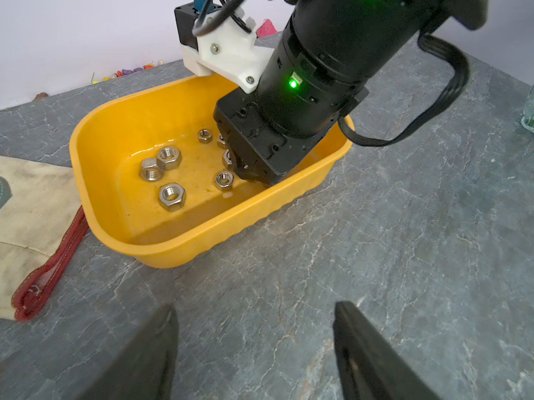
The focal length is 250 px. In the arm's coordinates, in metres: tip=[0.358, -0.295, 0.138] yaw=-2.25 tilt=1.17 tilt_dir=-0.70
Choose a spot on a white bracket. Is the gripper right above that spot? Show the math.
White bracket: at (229, 55)
Going straight down, the gripper lands at: (243, 357)
Gap right in the image ≈ -0.018 m
Gap up in the image ≈ 0.150 m
Image right, in the arm's axes = (cos(yaw), sin(yaw)) = (cos(-2.25), sin(-2.25)) = (-0.628, -0.778)
Image up, in the arm's axes = (-sin(yaw), cos(yaw)) = (0.778, -0.628)
Move = gap right × image right + gap up × image up = -0.018 × (-0.628, -0.778) + 0.150 × (0.778, -0.628) = (0.128, -0.080) m
New position = tip + move = (0.358, -0.295) + (0.128, -0.080) = (0.486, -0.375) m
Length of the move = √(0.128² + (-0.080)²) = 0.151 m
Lined up (within 0.02 m)? 0.151 ≥ 0.02, so no
